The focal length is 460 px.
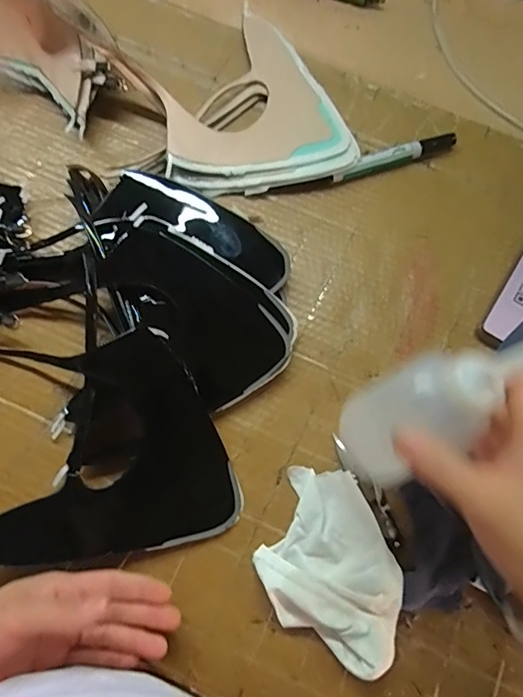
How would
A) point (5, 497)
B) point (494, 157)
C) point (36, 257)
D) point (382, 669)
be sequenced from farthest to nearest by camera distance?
point (494, 157), point (36, 257), point (5, 497), point (382, 669)

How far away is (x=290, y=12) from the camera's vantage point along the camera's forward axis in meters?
0.57

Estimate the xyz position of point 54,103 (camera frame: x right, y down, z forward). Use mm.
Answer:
(-220, -261, 492)

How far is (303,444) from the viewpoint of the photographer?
408 millimetres

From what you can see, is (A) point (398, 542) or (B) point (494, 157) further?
(B) point (494, 157)

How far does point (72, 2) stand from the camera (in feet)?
1.58

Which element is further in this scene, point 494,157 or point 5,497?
point 494,157

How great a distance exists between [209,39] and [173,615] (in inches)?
22.32

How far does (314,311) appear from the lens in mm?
438

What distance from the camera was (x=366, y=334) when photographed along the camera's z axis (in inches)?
17.00

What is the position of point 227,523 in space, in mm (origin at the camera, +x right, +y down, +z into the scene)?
(-28, 146, 385)

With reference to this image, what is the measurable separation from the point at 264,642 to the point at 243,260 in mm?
319

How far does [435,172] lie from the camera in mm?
490

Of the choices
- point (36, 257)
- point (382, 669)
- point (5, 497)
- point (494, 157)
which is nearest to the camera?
point (382, 669)

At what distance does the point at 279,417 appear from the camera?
16.34 inches

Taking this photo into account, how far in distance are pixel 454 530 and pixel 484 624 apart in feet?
0.25

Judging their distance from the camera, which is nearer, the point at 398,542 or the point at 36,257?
the point at 398,542

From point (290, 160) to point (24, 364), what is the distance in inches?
12.62

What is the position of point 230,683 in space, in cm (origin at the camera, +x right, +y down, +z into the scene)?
(-2.4, 25.6, 35.3)

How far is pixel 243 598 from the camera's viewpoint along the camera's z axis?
1.216ft

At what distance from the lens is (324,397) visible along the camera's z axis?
42.0cm

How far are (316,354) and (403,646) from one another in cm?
24.5

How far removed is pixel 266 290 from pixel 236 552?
8.85 inches
